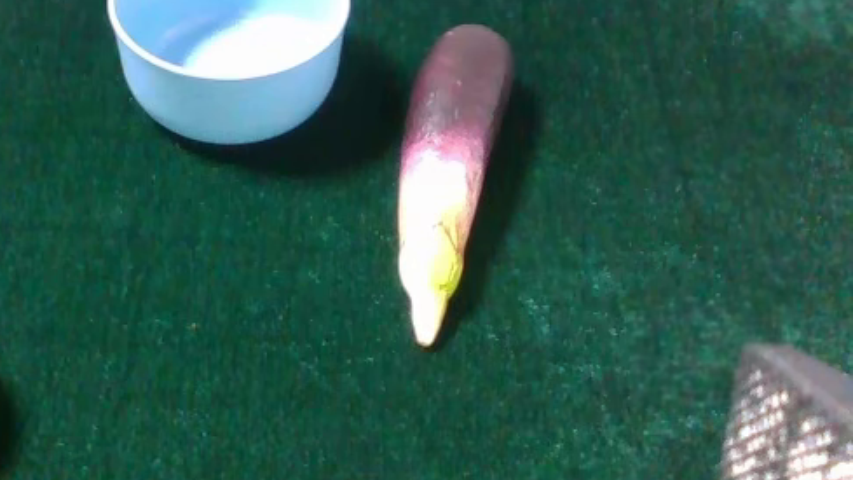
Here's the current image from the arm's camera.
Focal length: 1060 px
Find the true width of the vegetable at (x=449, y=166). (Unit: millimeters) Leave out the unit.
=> 36
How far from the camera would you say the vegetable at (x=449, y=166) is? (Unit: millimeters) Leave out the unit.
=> 469
